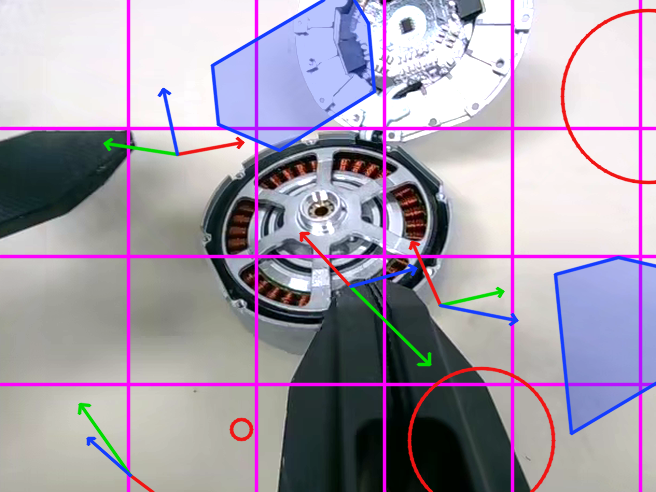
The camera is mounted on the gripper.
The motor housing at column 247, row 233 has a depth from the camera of 16.3cm.
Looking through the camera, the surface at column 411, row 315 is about 7.4cm away.
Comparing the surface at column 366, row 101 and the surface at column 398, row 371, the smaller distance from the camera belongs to the surface at column 398, row 371.
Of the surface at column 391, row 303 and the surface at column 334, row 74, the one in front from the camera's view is the surface at column 391, row 303.
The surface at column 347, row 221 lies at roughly 15.8cm from the camera.
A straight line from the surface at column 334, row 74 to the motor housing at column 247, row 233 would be 7.8cm long.
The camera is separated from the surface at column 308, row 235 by 15.6cm.
